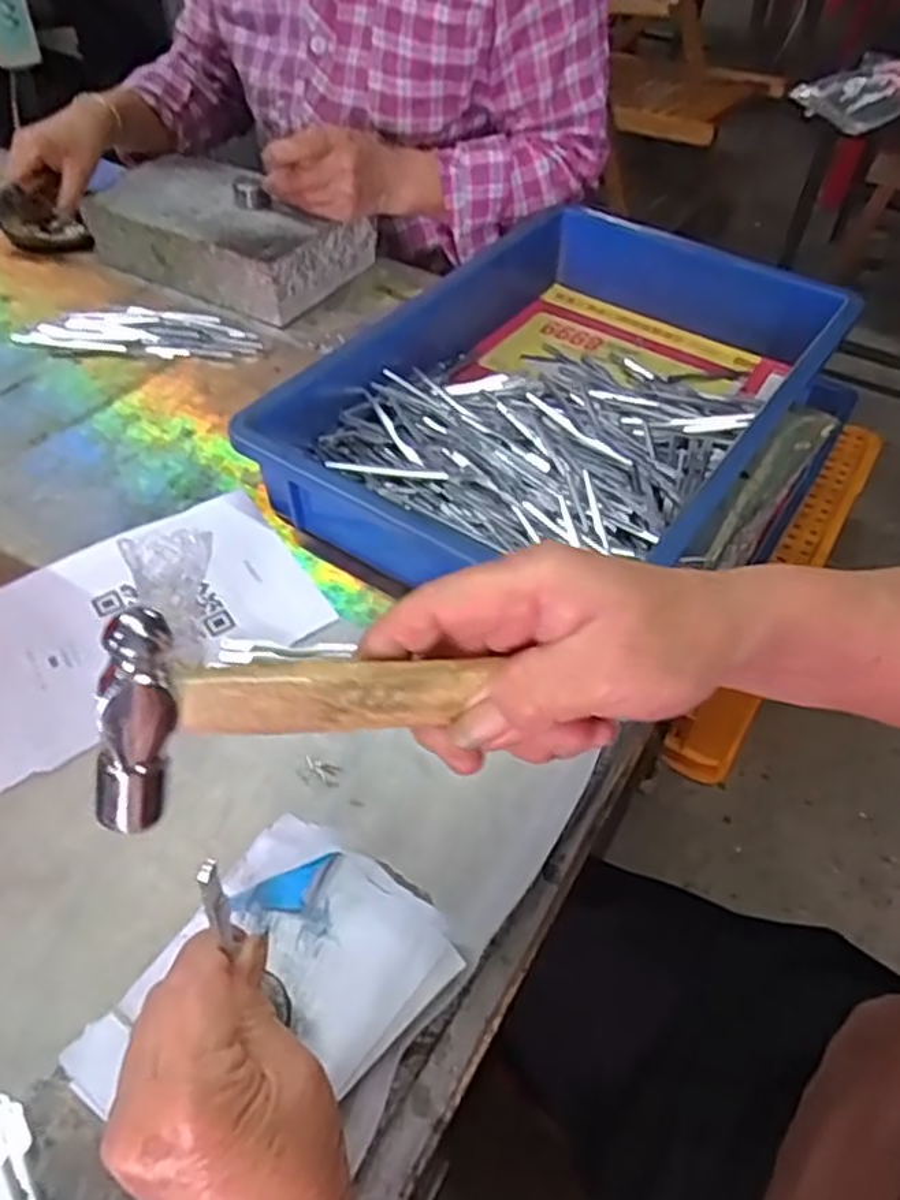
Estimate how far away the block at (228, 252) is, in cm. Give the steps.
Opposite edges: (105, 192), (349, 282)
Real size ≈ 25.6 cm
Apparent size = sqrt((349 - 105)^2 + (282 - 192)^2) = 260 px
Focal length ≈ 830 px
Distance = focal length * real size / apparent size = 830 * 25.6 / 260 = 81.7 cm
